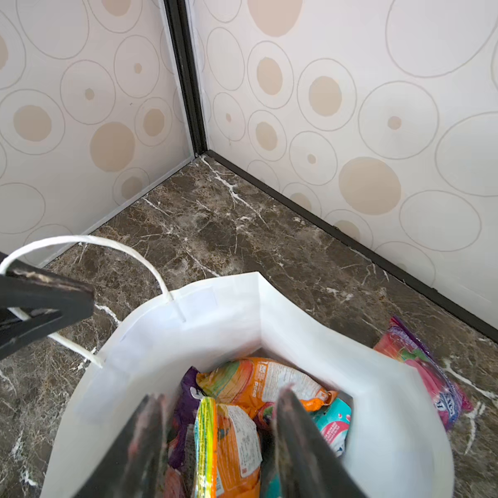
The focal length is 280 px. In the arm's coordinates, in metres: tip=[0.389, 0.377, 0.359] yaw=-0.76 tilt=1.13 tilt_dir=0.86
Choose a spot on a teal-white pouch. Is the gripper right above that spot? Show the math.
Teal-white pouch: at (334, 425)
Spot straight below the gripper: (238, 447)
Gap right in the image ~ 0.086 m
Gap up in the image ~ 0.020 m
Image right, in the arm's axes = (cos(yaw), sin(yaw)) = (cos(-0.76), sin(-0.76)) = (0.725, -0.689)
Image up, in the arm's axes = (-sin(yaw), cos(yaw)) = (0.689, 0.725)
Move = gap right * image right + gap up * image up = 0.086 * (0.725, -0.689) + 0.020 * (0.689, 0.725) = (0.076, -0.045) m
New position = tip + move = (0.389, 0.377) + (0.076, -0.045) = (0.465, 0.332) m
Distance to move = sqrt(0.076**2 + (-0.045)**2) = 0.088 m
Lined up (within 0.02 m)? 0.088 >= 0.02, so no
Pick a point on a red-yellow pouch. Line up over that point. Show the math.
Red-yellow pouch: at (227, 444)
Spot straight below the gripper: (238, 447)
Gap right in the image ~ -0.008 m
Gap up in the image ~ 0.002 m
Image right, in the arm's axes = (cos(yaw), sin(yaw)) = (cos(-0.76), sin(-0.76)) = (0.725, -0.689)
Image up, in the arm's axes = (-sin(yaw), cos(yaw)) = (0.689, 0.725)
Move = gap right * image right + gap up * image up = -0.008 * (0.725, -0.689) + 0.002 * (0.689, 0.725) = (-0.004, 0.007) m
New position = tip + move = (0.389, 0.377) + (-0.004, 0.007) = (0.385, 0.384) m
Distance to move = sqrt((-0.004)**2 + 0.007**2) = 0.008 m
Lined up before the move (within 0.02 m)? 0.008 < 0.02, so yes
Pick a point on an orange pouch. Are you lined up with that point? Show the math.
Orange pouch: at (255, 380)
Spot straight below the gripper: (238, 447)
Gap right in the image ~ 0.018 m
Gap up in the image ~ 0.067 m
Image right, in the arm's axes = (cos(yaw), sin(yaw)) = (cos(-0.76), sin(-0.76)) = (0.725, -0.689)
Image up, in the arm's axes = (-sin(yaw), cos(yaw)) = (0.689, 0.725)
Move = gap right * image right + gap up * image up = 0.018 * (0.725, -0.689) + 0.067 * (0.689, 0.725) = (0.059, 0.036) m
New position = tip + move = (0.389, 0.377) + (0.059, 0.036) = (0.448, 0.413) m
Distance to move = sqrt(0.059**2 + 0.036**2) = 0.069 m
Lined up (within 0.02 m)? 0.069 >= 0.02, so no
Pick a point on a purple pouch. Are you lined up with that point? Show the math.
Purple pouch: at (185, 409)
Spot straight below the gripper: (238, 447)
Gap right in the image ~ -0.054 m
Gap up in the image ~ 0.033 m
Image right, in the arm's axes = (cos(yaw), sin(yaw)) = (cos(-0.76), sin(-0.76)) = (0.725, -0.689)
Image up, in the arm's axes = (-sin(yaw), cos(yaw)) = (0.689, 0.725)
Move = gap right * image right + gap up * image up = -0.054 * (0.725, -0.689) + 0.033 * (0.689, 0.725) = (-0.016, 0.061) m
New position = tip + move = (0.389, 0.377) + (-0.016, 0.061) = (0.373, 0.438) m
Distance to move = sqrt((-0.016)**2 + 0.061**2) = 0.063 m
Lined up (within 0.02 m)? 0.063 >= 0.02, so no
